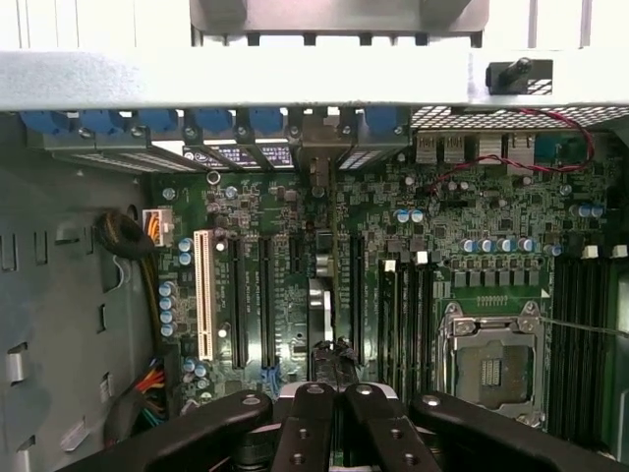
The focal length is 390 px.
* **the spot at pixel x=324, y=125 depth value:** 15 cm
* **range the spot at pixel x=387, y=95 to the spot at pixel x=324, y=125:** 4 cm
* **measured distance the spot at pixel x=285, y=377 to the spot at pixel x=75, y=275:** 15 cm
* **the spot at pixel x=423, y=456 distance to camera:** 8 cm
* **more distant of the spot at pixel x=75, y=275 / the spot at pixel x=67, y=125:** the spot at pixel x=75, y=275
